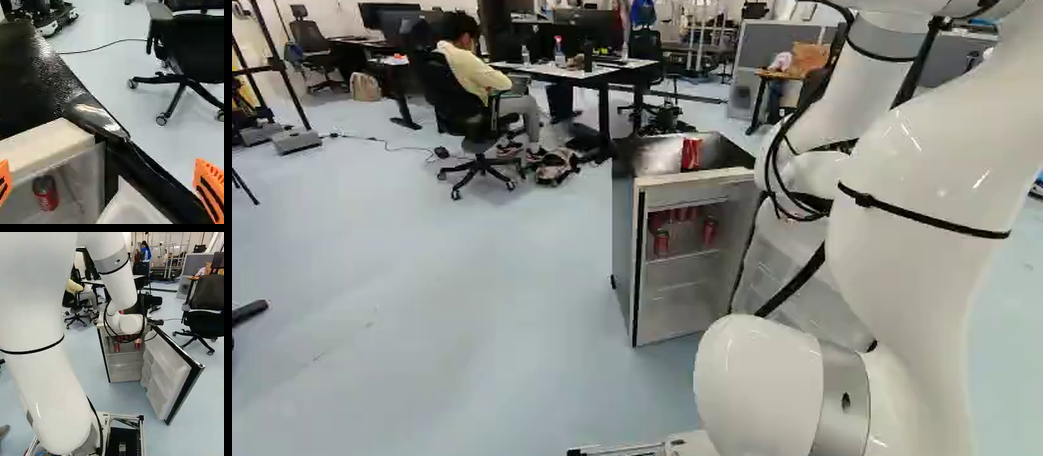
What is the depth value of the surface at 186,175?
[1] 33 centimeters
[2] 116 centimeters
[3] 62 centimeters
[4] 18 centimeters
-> 2
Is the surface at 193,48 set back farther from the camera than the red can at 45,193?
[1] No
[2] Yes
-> 2
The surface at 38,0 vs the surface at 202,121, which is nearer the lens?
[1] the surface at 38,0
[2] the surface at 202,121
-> 2
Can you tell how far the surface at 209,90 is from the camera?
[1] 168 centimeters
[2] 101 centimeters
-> 1
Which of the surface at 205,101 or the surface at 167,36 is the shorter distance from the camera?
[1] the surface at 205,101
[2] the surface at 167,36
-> 2
